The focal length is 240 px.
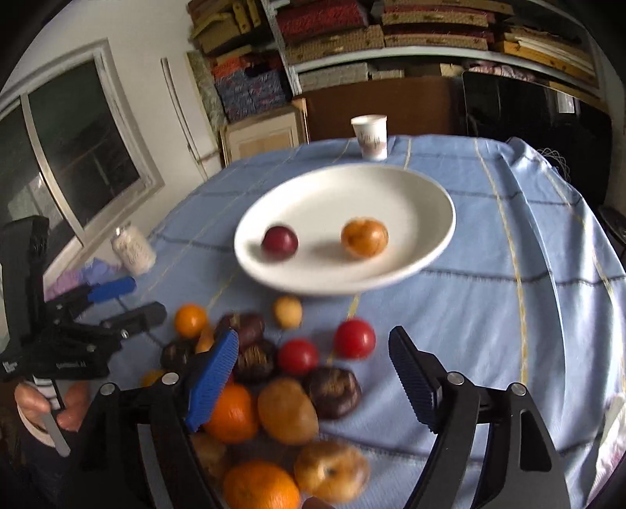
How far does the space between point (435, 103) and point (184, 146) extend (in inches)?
58.75

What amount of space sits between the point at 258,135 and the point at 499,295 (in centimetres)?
152.0

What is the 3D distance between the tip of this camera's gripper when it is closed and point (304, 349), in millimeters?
44

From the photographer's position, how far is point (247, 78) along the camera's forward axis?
3.908 feet

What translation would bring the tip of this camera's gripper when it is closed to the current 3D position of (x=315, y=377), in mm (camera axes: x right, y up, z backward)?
(-1, -38, -22)

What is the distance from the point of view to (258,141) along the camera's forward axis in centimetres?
133.8

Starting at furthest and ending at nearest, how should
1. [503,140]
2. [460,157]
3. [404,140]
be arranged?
[503,140], [404,140], [460,157]

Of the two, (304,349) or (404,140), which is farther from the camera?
(404,140)

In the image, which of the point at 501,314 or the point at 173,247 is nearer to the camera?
the point at 501,314

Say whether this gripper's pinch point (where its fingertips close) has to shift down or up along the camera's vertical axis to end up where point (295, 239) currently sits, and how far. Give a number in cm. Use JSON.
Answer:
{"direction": "up", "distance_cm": 6.5}

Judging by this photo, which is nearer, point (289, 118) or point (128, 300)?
point (128, 300)

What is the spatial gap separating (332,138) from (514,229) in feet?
4.029

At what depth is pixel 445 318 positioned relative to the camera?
177 millimetres

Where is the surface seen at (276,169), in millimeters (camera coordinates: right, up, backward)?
(-93, 234, -544)

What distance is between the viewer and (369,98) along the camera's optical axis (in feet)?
3.302

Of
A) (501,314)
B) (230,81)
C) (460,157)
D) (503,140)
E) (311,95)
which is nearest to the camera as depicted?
(501,314)

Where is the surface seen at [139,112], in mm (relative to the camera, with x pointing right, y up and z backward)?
(-1033, 905, -909)

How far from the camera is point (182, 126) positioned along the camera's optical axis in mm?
1194

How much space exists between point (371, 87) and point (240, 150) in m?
0.922

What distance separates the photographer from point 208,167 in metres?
1.463

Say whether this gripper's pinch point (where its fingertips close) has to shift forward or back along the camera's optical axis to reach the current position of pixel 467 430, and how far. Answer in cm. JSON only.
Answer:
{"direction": "back", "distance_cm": 8.4}

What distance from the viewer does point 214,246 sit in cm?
35.2

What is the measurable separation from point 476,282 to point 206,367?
0.737 feet

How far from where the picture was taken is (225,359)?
0.316 ft

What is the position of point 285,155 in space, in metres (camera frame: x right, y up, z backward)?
(-0.082, 0.306, -0.610)

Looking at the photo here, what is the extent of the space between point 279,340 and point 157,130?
154.7 centimetres

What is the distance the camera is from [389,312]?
19.8 centimetres
